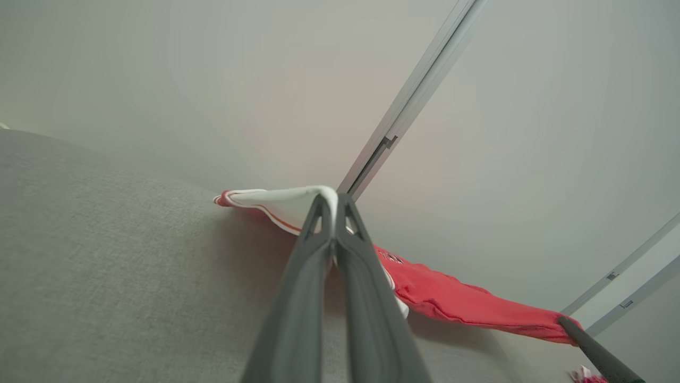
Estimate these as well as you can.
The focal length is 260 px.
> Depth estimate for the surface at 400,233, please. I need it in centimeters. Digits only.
74.8
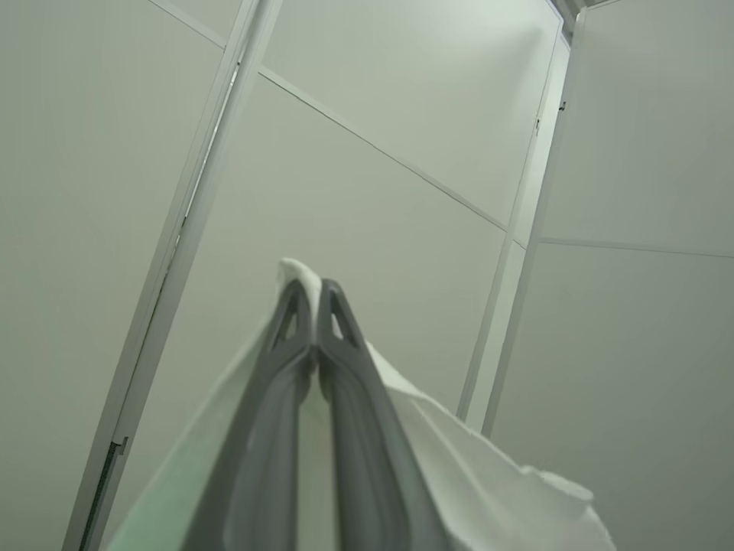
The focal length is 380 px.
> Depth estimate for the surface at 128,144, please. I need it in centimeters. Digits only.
59.2
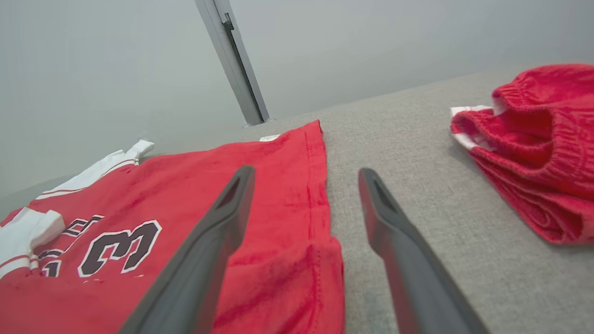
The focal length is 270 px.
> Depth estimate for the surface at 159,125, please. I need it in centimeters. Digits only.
71.2
